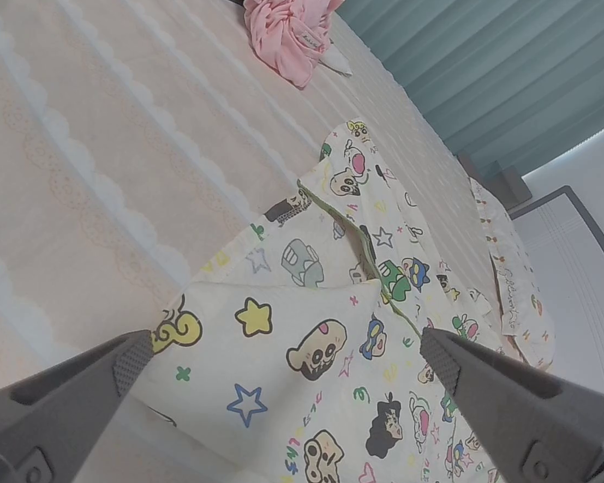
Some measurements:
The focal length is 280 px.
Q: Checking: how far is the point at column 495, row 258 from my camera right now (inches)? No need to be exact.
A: About 32 in from the camera.
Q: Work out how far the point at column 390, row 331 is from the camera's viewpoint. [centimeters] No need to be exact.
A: Looks like 28 cm.
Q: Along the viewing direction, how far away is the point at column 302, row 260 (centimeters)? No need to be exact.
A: About 24 cm.
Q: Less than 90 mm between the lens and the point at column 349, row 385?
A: no
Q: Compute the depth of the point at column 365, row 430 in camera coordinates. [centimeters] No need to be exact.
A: Roughly 21 cm from the viewpoint.
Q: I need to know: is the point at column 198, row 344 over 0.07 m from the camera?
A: yes
